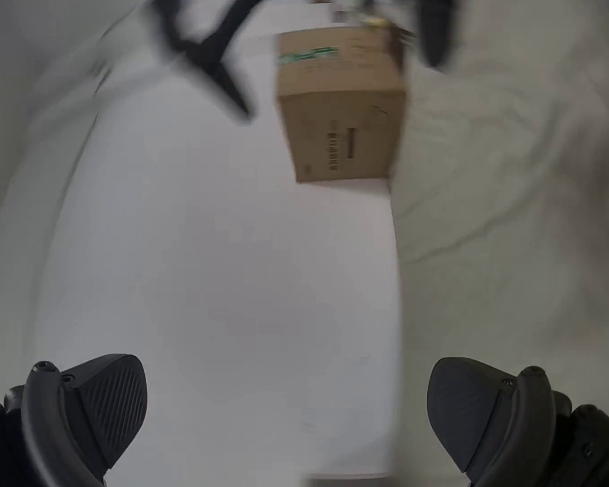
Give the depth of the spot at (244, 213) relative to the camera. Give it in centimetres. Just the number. 136.5
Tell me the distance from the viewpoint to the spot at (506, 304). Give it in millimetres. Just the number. 372
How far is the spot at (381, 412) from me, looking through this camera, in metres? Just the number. 0.977
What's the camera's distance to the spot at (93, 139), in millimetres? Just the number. 1854
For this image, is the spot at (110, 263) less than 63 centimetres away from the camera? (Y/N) N
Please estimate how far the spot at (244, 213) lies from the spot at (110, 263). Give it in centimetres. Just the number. 97.8
